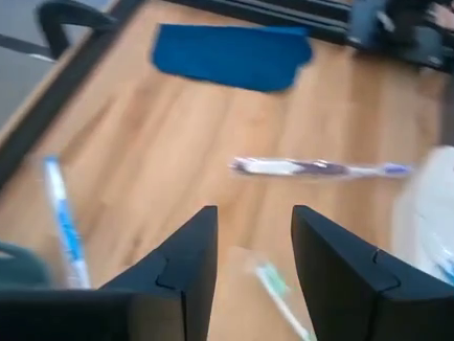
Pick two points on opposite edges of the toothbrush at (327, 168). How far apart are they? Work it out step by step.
Real span ≈ 19.9 cm
Edge pixels: (231, 165), (411, 171)
Apparent span = √((411 - 231)² + (171 - 165)²) = 180 px
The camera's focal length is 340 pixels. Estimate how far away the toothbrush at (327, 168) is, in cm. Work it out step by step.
Depth = focal length × real span / apparent span = 340 × 19.9 / 180 = 37.6 cm
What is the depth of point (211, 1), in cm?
49.0
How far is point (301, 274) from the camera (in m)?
0.095
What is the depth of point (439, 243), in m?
0.322
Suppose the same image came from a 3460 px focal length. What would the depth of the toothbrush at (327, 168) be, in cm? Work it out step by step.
Depth = focal length × real span / apparent span = 3460 × 19.9 / 180 = 382.5 cm
